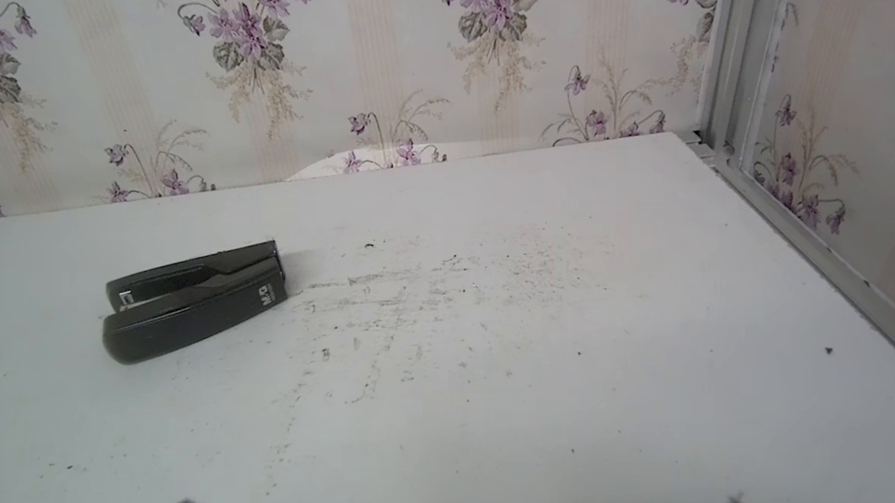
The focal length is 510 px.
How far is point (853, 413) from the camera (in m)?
0.232
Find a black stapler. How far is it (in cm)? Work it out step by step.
Location: (196, 300)
Endpoints: (181, 261), (203, 339)
Apparent span = sqrt((203 - 181)^2 + (339 - 261)^2) = 81 px
Real span ≈ 5.0 cm
Depth = focal length * real span / apparent span = 510 * 5.0 / 81 = 31.5 cm
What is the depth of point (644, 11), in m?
0.494
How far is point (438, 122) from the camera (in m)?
0.528
